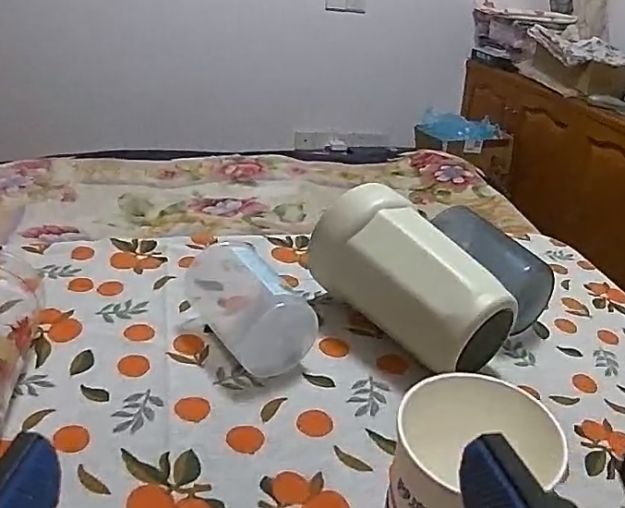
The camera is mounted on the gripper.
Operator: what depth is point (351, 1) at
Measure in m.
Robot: 2.15 metres.
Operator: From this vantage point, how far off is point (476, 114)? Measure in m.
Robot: 2.38 metres.
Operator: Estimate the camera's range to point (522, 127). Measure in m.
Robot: 2.07 metres.
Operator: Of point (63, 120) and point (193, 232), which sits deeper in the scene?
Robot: Point (63, 120).
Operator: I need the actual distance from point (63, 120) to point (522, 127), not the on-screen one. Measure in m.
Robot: 1.80 metres.
